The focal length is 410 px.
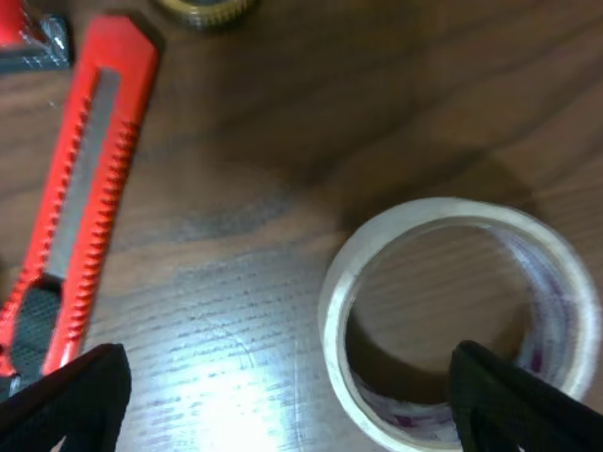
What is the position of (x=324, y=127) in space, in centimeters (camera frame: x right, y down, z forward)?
(0.8, -3.6, 14.7)

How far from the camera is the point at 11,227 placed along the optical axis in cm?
14.7

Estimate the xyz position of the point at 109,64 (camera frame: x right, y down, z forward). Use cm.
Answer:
(-6.5, -5.5, 13.4)

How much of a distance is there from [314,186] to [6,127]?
0.114 m

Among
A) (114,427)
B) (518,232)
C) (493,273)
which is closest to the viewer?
(114,427)

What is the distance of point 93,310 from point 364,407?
10.6 cm

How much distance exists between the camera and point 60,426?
0.222 feet

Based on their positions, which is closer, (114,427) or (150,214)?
(114,427)

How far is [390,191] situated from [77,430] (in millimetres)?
118

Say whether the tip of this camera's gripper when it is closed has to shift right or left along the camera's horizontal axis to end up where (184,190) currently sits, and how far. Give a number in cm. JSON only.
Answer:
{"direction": "left", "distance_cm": 3.9}

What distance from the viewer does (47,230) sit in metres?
0.140

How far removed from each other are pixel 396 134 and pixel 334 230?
0.041 m

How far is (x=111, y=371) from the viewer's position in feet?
0.281

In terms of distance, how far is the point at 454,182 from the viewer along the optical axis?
0.497 feet

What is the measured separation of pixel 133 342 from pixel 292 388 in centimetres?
6.4

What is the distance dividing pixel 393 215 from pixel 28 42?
12.7 cm

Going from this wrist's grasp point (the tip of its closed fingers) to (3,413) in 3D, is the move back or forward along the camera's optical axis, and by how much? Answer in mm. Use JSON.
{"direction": "back", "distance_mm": 32}

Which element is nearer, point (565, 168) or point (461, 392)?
point (461, 392)

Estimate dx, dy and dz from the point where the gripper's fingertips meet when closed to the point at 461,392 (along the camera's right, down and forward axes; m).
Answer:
(0.038, 0.001, -0.008)

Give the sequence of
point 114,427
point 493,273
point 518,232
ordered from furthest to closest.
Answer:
1. point 493,273
2. point 518,232
3. point 114,427

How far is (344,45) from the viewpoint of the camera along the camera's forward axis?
5.67 inches

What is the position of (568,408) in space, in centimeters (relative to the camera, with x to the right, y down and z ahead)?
(4.0, 2.7, 6.2)

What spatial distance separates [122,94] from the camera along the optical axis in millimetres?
136

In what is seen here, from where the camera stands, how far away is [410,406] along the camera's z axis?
0.523 ft

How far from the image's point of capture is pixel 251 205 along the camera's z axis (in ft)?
0.491

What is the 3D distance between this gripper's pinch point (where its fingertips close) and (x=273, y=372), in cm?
6.7

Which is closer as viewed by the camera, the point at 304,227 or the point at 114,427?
the point at 114,427
